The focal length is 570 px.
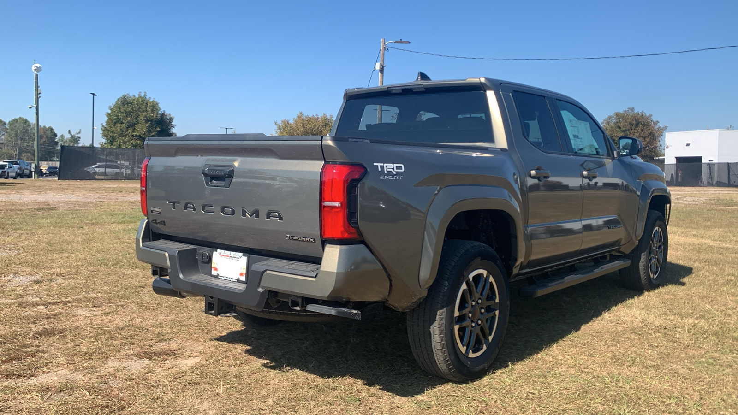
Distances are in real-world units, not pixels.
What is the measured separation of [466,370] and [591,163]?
248 centimetres

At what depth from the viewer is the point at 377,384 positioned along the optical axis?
138 inches

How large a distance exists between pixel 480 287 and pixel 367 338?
1143mm

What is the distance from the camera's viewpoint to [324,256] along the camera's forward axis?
288 centimetres

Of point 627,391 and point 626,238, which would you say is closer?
point 627,391

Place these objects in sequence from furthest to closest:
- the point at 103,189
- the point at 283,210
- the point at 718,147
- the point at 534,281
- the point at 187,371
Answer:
1. the point at 718,147
2. the point at 103,189
3. the point at 534,281
4. the point at 187,371
5. the point at 283,210

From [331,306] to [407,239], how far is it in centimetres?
54

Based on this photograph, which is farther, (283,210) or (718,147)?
(718,147)

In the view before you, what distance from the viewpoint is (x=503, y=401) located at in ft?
10.7

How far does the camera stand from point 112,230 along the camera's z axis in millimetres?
10125

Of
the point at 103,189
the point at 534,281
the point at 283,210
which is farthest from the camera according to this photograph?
the point at 103,189

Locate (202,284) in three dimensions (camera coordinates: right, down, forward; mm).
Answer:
(-977, 453, 3326)

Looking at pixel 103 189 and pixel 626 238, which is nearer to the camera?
pixel 626 238

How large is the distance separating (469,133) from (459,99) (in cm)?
29

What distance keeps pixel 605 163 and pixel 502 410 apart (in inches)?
117

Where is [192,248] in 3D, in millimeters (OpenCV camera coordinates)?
(-1099, 254, 3537)

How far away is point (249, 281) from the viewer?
310 cm

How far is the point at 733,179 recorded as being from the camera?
4175 centimetres

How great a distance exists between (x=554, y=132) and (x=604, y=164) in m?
0.78

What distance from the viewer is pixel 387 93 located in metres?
4.77

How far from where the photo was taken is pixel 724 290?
6.08m

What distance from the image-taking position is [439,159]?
11.0 ft

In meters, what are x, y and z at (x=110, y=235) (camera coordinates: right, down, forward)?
(-4.32, 0.47, 9.50)
